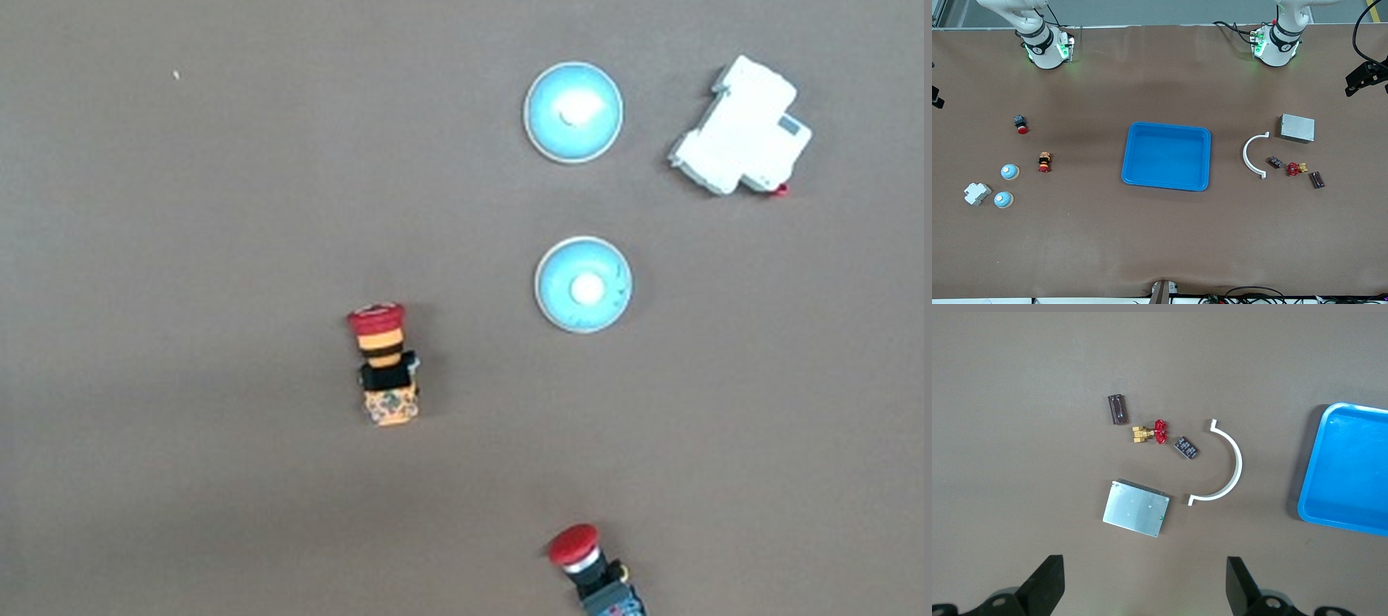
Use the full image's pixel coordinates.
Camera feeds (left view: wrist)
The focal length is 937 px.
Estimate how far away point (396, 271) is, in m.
0.63
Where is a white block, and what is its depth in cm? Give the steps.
Location: (741, 128)
Endpoints: (712, 192), (786, 80)
Size in the image = √((786 − 712)² + (192 − 80)²) = 134 px
Actual size ≈ 8.1 cm
Distance = focal length × actual size / size in the image = 937 × 8.1 / 134 = 56.6 cm
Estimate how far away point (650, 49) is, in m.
0.61
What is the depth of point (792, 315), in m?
0.64
